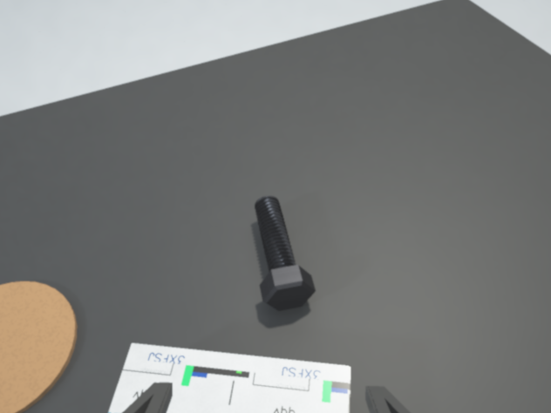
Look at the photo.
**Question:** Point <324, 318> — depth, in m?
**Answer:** The estimated depth of point <324, 318> from the camera is 0.329m.

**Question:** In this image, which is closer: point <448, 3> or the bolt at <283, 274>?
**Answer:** Comparing how far point <448, 3> and the bolt at <283, 274> are from the camera, the nearer is the bolt at <283, 274>.

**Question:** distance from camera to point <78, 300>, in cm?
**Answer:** Seen from the camera, point <78, 300> lies at a depth of 34.7cm.

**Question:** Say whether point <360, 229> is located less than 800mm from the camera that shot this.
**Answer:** yes

